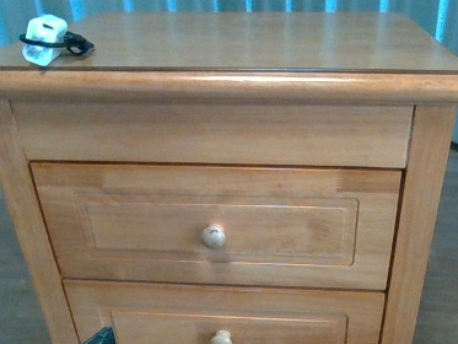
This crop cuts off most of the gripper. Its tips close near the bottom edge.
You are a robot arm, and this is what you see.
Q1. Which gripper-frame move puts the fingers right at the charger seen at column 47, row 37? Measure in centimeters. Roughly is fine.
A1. 20 centimeters left; 0 centimeters up; 37 centimeters forward.

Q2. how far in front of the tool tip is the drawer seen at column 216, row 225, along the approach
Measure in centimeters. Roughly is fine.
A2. ~37 centimeters.

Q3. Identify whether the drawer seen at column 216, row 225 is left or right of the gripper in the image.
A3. Left.

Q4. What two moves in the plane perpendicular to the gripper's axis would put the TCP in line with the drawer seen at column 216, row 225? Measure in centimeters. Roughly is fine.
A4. 6 centimeters left; 18 centimeters down.

